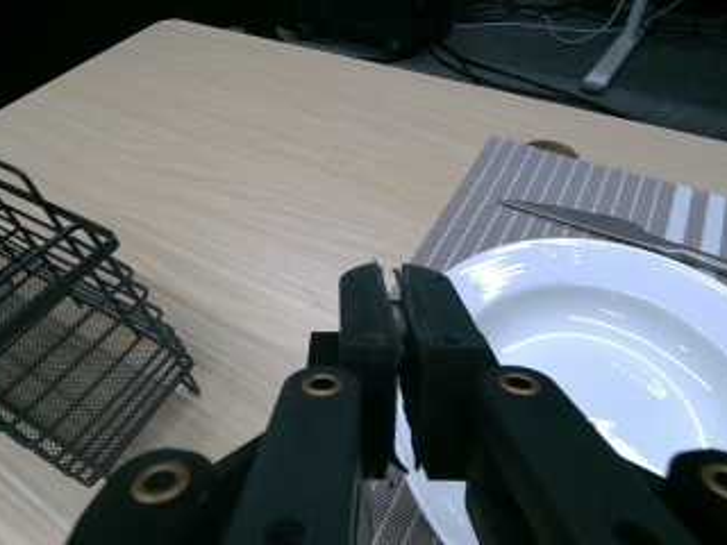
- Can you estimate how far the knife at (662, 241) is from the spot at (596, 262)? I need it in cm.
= 8.5
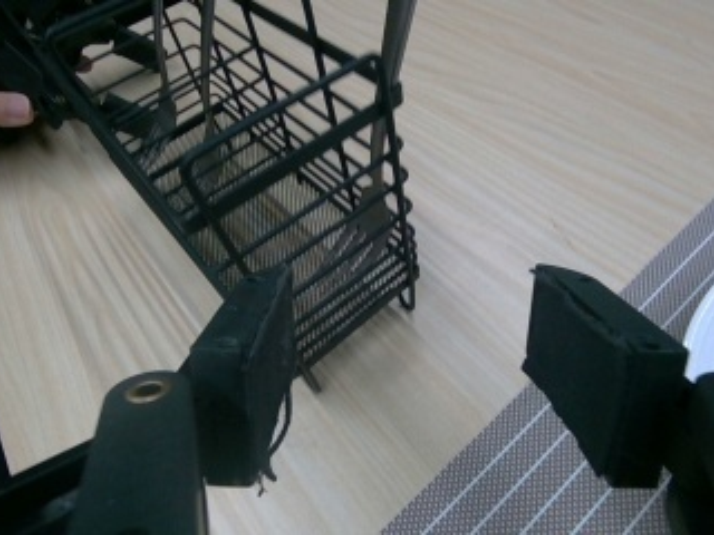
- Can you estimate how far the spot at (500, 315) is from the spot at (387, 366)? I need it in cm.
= 6.3
